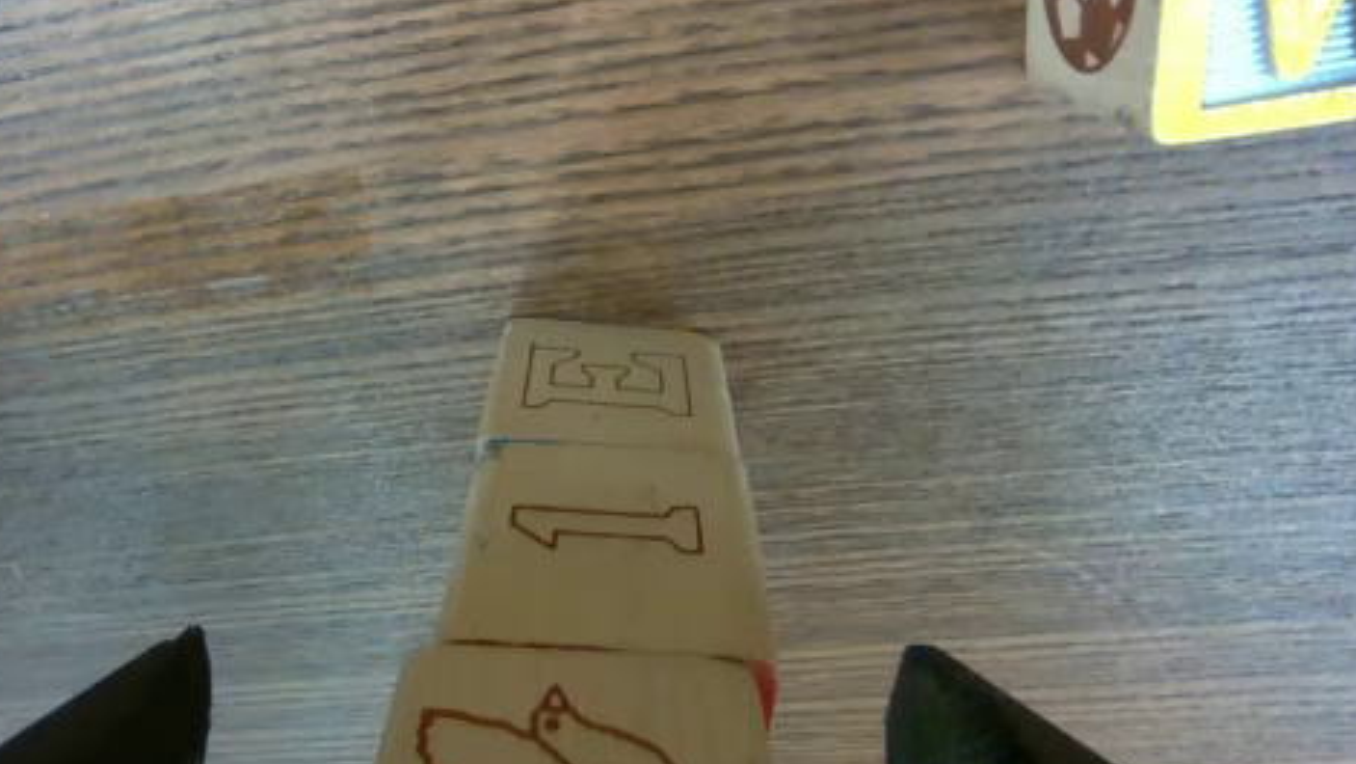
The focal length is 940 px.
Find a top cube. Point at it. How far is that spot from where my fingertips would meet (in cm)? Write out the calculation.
Where the fingertips would meet: at (547, 690), depth ≈ 9.5 cm
Top cube: at (599, 386), depth ≈ 11.6 cm
Ahead = object depth - fingertip depth = 11.6 - 9.5 = 2.1 cm
Right of the fingertips ≈ 0.6 cm
Down from the fingertips ≈ -3.0 cm
Distance = √(ahead² + right² + down²) = √(2.1² + 0.6² + (-3.0)²) = 3.7 cm
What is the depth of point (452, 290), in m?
0.131
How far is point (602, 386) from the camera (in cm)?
11.6
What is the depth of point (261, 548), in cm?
15.6
